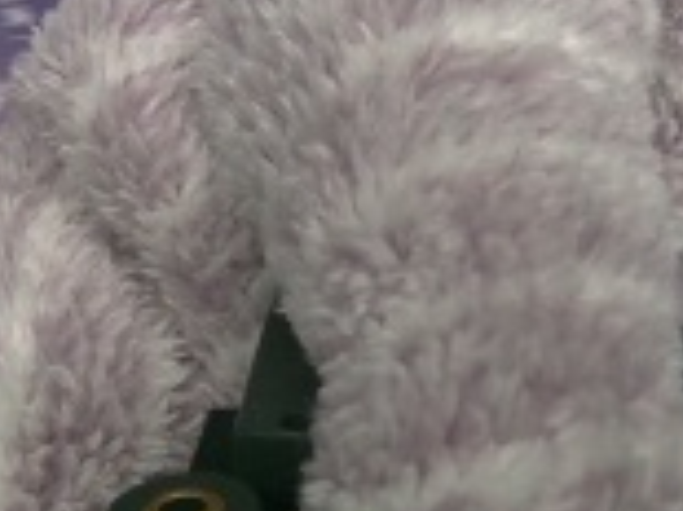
Order pixel <2, 354> and pixel <592, 495> by distance to the camera: which is closest?

Pixel <592, 495>

need distance pixel <557, 33> to pixel <566, 68>
Measure in cm.

0.4 cm

i need the depth for pixel <504, 178>
Measure in cm.

7.8 cm

Check: pixel <641, 270> nearer than 3.2 cm to camera?

Nope

Can you measure pixel <592, 495> to pixel <279, 46>, in cm?

5.3 cm

From pixel <2, 354>, how far is pixel <504, 178>, in cm?

5.8 cm

